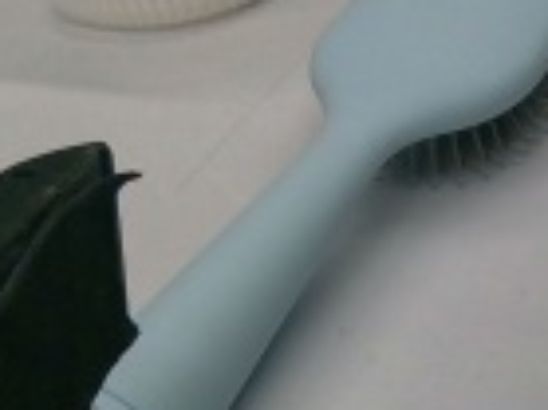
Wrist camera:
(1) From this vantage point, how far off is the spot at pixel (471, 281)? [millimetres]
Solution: 210 millimetres.
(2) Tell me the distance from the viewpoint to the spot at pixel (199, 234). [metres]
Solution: 0.252 metres.
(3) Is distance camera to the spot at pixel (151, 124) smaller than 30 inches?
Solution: Yes.
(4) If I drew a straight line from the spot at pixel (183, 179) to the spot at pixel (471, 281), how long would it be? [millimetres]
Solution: 105 millimetres.
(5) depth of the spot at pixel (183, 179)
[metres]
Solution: 0.276 metres.
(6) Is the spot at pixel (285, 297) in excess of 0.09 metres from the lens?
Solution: Yes.
